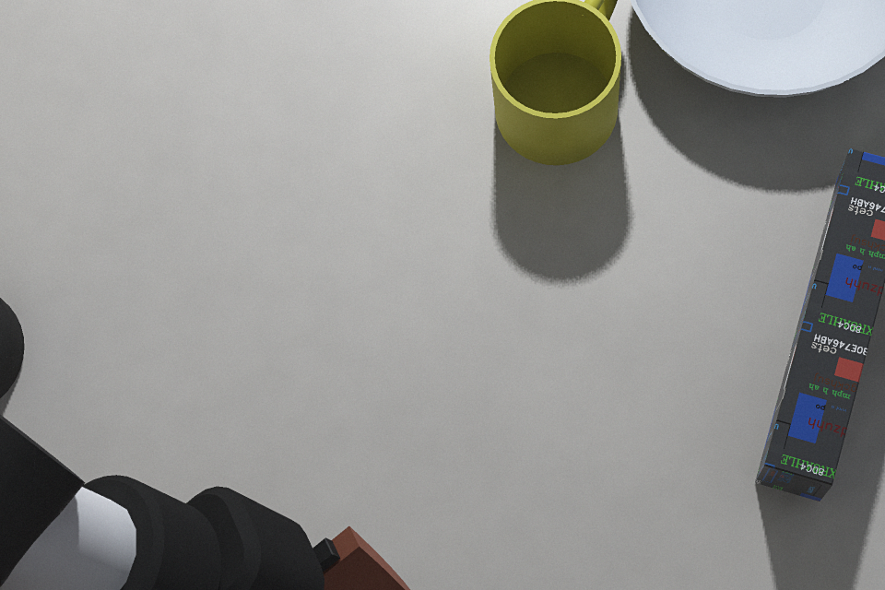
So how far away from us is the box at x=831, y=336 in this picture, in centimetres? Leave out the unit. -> 101.5
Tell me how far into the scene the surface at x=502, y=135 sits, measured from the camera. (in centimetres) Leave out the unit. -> 111.4
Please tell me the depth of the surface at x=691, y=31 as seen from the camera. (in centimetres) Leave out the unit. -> 111.8
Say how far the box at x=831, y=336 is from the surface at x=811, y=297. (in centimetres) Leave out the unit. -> 2.4
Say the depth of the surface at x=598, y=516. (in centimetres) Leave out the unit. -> 105.1
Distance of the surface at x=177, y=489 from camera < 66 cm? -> no
